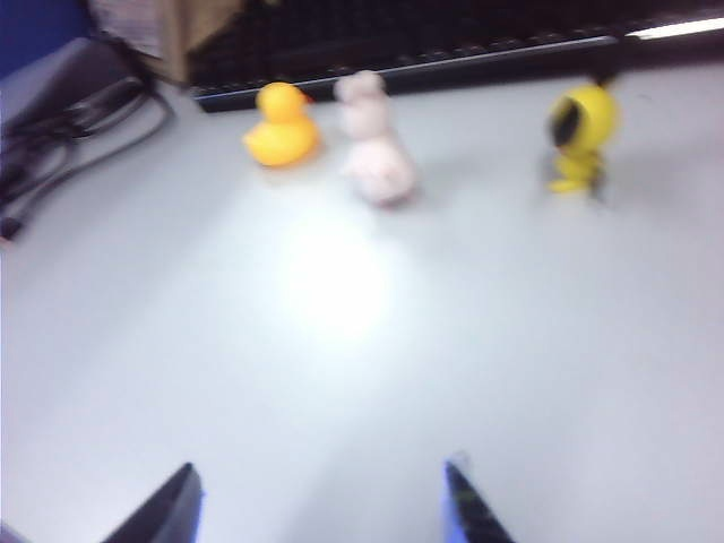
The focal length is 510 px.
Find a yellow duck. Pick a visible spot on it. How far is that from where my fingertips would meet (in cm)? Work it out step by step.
Where the fingertips would meet: pixel (320, 470), depth ≈ 9.6 cm
Yellow duck: pixel (287, 135), depth ≈ 33.7 cm
Forward = object depth − fingertip depth = 33.7 − 9.6 = 24.1 cm
Right of the fingertips ≈ -4.4 cm
Down from the fingertips ≈ -12.5 cm
Distance = √(forward² + right² + down²) = √(24.1² + (-4.4)² + (-12.5)²) = 27.5 cm
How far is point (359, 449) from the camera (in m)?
0.20
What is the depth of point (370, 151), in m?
0.27
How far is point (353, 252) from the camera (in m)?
0.27
